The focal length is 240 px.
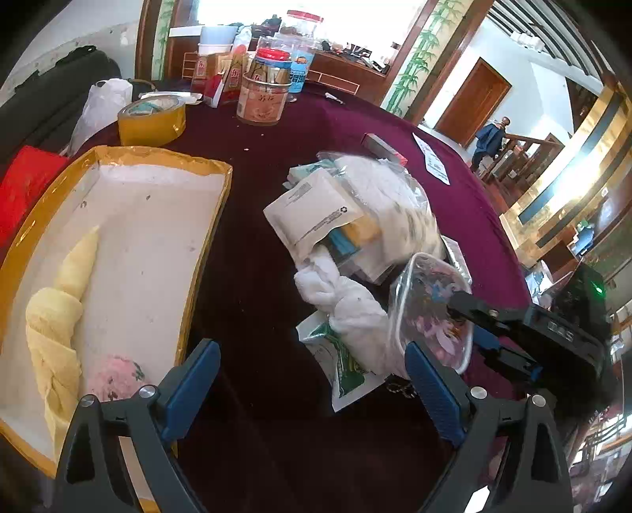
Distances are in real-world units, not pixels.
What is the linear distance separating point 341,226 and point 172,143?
0.27 m

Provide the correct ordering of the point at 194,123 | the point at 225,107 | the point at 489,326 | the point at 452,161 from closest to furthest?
the point at 489,326 → the point at 194,123 → the point at 225,107 → the point at 452,161

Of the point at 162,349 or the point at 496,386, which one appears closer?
the point at 162,349

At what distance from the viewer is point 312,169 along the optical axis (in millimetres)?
284

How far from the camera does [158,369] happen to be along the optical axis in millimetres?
134

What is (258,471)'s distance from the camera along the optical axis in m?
0.12

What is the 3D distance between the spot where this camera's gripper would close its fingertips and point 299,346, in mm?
58

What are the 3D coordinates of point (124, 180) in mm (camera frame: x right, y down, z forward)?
(-216, -105, 202)

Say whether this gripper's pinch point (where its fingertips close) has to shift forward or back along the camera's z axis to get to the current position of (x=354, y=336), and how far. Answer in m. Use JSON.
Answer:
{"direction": "forward", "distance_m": 0.041}

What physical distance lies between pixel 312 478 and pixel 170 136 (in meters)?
0.42

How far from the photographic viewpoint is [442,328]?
160 mm

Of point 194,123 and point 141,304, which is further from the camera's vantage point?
point 194,123

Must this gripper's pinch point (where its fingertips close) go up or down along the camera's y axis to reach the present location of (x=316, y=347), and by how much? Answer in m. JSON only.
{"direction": "down", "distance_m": 0.023}

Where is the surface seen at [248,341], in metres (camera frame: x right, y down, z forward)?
(-0.047, 0.052, 0.172)

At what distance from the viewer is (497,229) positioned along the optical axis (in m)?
0.47

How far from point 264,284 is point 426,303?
0.433 ft

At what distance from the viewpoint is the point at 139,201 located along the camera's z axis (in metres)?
0.20

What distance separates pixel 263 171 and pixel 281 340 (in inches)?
8.24

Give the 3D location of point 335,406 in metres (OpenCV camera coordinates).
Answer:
(0.017, 0.100, 0.160)

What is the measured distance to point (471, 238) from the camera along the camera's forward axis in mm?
381

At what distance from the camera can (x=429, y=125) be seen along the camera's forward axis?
358.9cm

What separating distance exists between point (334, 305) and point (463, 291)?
10.6cm

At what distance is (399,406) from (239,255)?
194mm

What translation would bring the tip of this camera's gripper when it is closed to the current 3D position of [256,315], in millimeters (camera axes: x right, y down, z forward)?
(-44, 0, 54)

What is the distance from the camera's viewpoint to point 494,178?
2.44m

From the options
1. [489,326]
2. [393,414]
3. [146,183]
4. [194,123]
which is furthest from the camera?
[194,123]
